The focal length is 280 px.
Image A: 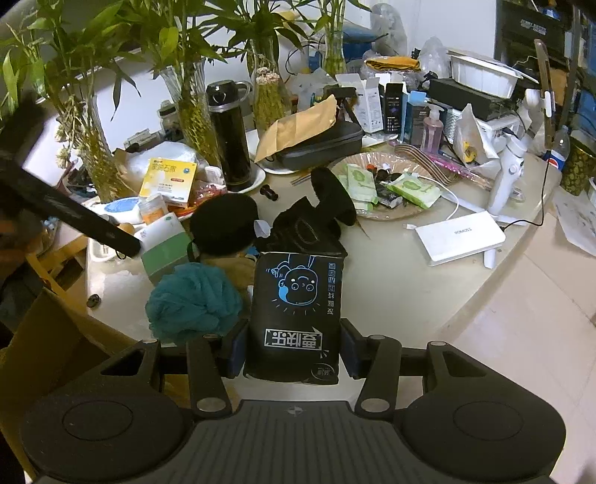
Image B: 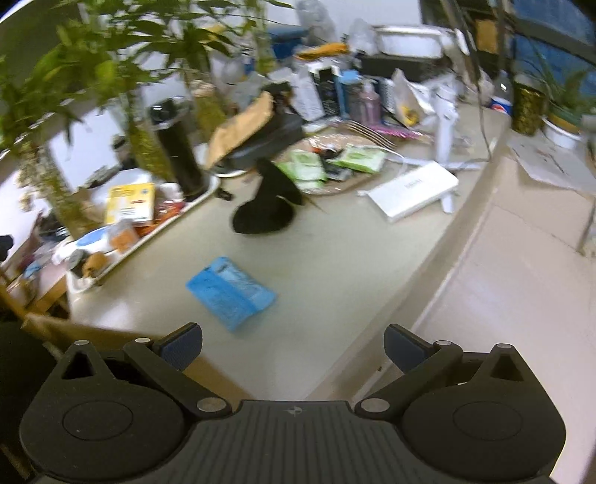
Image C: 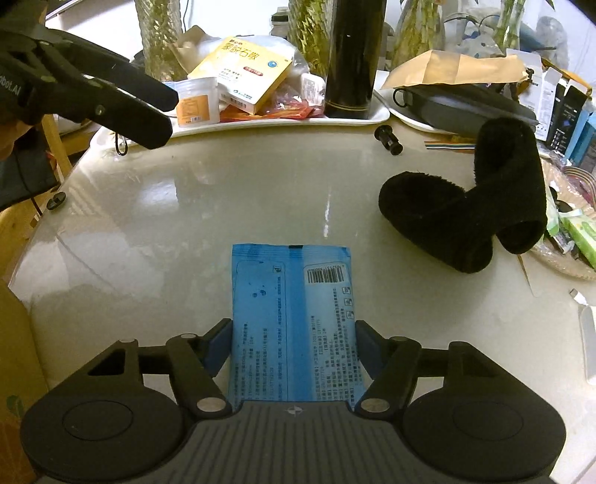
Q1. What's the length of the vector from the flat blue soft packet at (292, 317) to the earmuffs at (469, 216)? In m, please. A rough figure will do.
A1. 0.11 m

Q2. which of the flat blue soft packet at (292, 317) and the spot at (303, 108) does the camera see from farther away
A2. The spot at (303, 108)

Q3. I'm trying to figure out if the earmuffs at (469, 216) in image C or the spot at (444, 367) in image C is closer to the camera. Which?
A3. The spot at (444, 367) in image C

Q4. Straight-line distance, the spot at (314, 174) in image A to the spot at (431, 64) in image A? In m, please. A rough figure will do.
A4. 0.75 m

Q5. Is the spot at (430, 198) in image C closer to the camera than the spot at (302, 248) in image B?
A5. Yes

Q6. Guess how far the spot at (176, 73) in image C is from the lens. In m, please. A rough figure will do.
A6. 0.37 m

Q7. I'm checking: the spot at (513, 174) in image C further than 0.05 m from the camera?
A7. Yes

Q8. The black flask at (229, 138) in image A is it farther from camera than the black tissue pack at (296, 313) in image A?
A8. Yes

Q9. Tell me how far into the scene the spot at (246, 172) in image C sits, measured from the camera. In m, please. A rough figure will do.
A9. 0.26 m

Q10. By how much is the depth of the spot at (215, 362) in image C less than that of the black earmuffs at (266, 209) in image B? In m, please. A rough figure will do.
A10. 0.30 m

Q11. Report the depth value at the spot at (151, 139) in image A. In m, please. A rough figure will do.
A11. 0.86 m

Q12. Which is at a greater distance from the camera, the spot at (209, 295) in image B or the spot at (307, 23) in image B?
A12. The spot at (307, 23) in image B

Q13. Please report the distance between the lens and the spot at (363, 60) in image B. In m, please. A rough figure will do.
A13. 0.66 m

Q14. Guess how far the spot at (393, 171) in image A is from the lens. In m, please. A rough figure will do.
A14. 0.59 m

